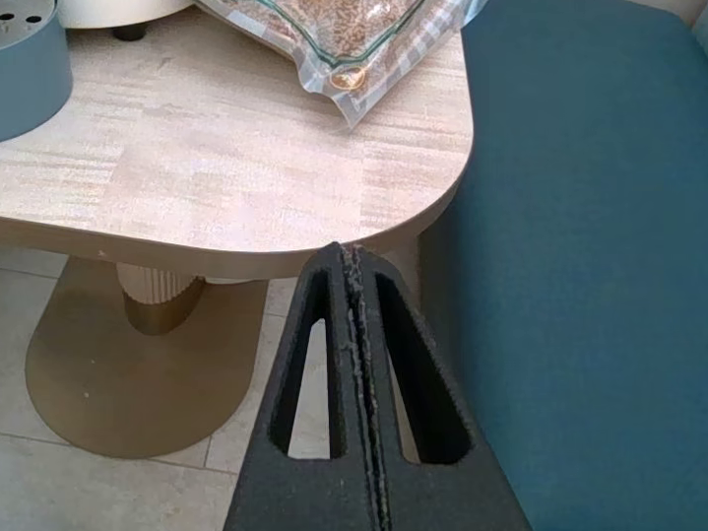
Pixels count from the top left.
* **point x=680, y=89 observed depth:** 111.3 cm
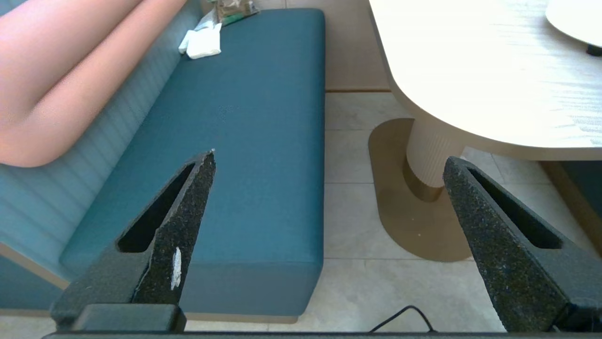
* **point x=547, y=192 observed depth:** 113.0 cm
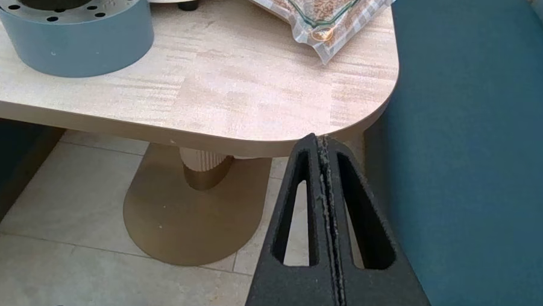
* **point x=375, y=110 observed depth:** 34.5 cm
